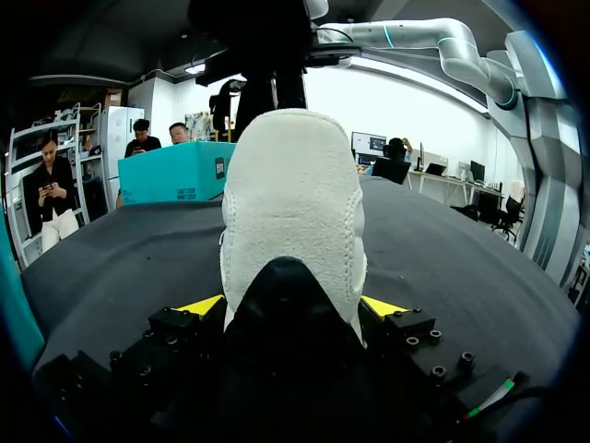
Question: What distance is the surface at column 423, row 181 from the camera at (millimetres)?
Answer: around 2704 millimetres

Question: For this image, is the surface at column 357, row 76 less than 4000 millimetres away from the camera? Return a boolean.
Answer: true

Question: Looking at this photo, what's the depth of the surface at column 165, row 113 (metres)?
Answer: around 2.613 metres

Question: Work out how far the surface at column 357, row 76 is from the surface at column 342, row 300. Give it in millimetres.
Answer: around 3667 millimetres

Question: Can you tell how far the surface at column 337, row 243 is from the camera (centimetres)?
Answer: around 7.2 centimetres

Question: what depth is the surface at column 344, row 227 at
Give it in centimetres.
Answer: around 7.2 centimetres

